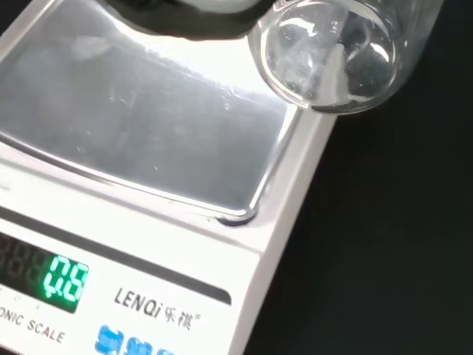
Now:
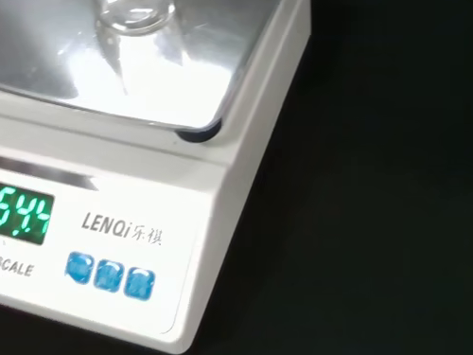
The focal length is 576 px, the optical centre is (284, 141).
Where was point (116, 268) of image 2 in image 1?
[145, 347]
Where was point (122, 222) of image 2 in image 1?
[153, 302]
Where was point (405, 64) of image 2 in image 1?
[451, 136]
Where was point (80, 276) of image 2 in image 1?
[110, 350]
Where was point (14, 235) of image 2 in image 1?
[48, 299]
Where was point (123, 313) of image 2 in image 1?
out of view
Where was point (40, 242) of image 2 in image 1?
[72, 311]
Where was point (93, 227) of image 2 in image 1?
[124, 303]
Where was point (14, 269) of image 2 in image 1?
[46, 334]
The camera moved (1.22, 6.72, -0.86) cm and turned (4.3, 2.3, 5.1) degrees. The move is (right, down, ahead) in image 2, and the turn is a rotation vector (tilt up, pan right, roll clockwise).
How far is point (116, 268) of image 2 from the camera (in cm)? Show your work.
In image 1: (145, 347)
Lens distortion: small
Without the rotation = (145, 347) rotated by (-4.3, -2.3, -5.1) degrees = (137, 413)
Disparity in y = 413 − 268 = 145 px
Pixels from centre = 413 − 141 = 272 px
Depth = (focal length × move down − pixels from centre × move ahead) ÷ disparity = (576 × 6.72 − 272 × (-0.86)) ÷ 145 = (3870.72 − (-233.92)) ÷ 145 = 4104.64 ÷ 145 = 28.3 cm
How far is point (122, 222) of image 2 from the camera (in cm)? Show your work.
In image 1: (153, 302)
Lens distortion: small
Without the rotation = (153, 302) rotated by (-4.3, -2.3, -5.1) degrees = (142, 364)
Disparity in y = 364 − 222 = 142 px
Pixels from centre = 364 − 141 = 223 px
Depth = (focal length × move down − pixels from centre × move ahead) ÷ disparity = (576 × 6.72 − 223 × (-0.86)) ÷ 142 = (3870.72 − (-191.78)) ÷ 142 = 4062.5 ÷ 142 = 28.6 cm
